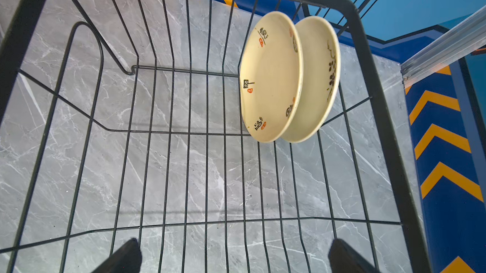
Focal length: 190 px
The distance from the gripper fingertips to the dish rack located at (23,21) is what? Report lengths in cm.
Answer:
approx. 21.1 centimetres
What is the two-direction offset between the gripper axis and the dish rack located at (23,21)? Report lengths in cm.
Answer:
left by 15.6 centimetres, up by 10.1 centimetres
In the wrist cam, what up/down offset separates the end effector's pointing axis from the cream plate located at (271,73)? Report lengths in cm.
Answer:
up by 5.0 centimetres
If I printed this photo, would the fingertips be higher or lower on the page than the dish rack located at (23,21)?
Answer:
lower
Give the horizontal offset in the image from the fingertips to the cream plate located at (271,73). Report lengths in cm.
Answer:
right by 5.1 centimetres
